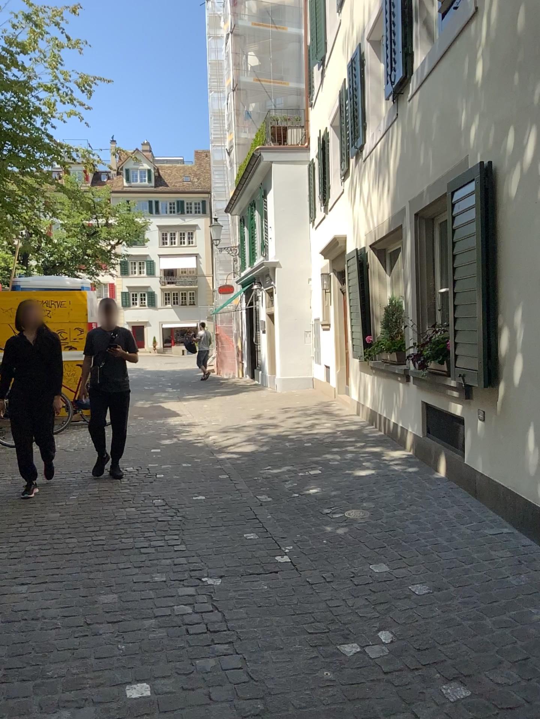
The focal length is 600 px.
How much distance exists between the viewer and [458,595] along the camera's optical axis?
299 centimetres

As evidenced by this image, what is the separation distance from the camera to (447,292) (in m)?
4.68

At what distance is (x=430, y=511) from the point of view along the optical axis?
14.1ft

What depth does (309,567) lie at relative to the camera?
347cm

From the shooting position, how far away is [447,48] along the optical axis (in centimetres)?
476

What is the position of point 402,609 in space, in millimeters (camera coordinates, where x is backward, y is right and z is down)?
(-2893, 633, 1218)

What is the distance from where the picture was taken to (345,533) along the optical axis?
3.99 meters

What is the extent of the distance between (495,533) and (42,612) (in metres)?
2.66

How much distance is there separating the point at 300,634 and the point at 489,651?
80cm

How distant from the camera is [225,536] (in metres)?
4.04

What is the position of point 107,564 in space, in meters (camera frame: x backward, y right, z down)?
(-3.53, -0.97, 1.22)

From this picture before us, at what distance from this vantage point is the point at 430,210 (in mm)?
4992

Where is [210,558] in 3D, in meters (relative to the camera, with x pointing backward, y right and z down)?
(-3.63, -0.36, 1.22)

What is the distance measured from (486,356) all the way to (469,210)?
1.04 meters

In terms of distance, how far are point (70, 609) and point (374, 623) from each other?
57.8 inches

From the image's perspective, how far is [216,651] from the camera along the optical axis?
8.31 feet

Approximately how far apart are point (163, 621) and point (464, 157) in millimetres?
3657
